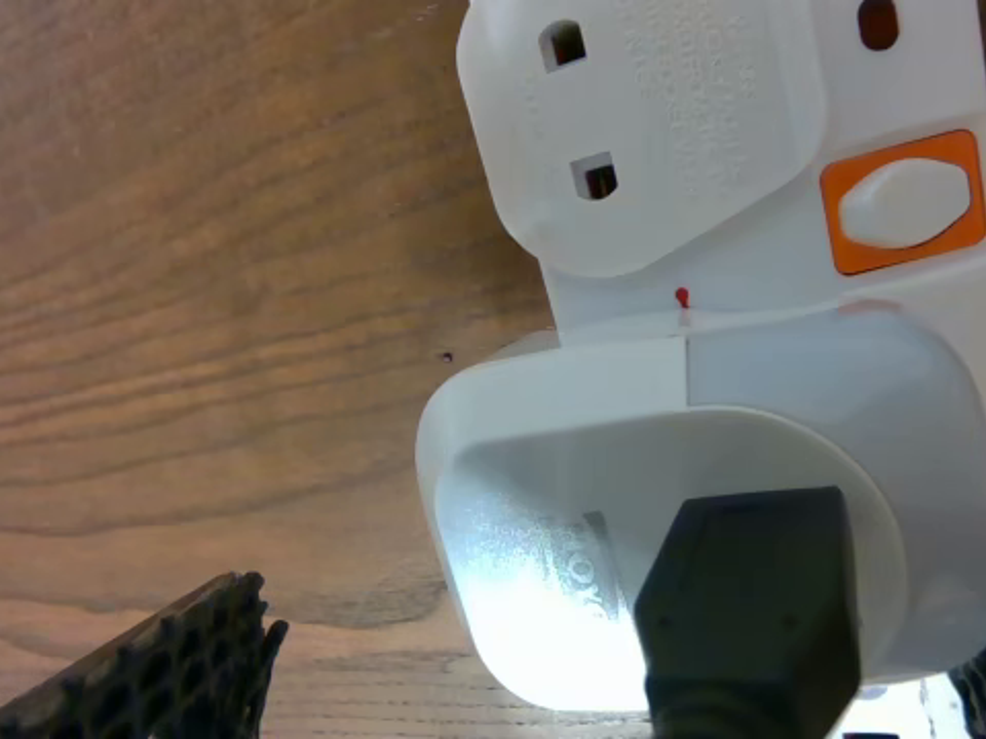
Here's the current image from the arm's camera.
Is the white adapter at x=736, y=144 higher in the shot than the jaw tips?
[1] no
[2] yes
2
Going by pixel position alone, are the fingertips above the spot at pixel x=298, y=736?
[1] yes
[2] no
1
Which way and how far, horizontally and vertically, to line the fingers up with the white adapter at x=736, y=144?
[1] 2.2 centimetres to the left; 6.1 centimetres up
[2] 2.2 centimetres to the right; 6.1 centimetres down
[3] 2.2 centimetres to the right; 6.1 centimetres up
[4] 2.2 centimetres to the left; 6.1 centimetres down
3
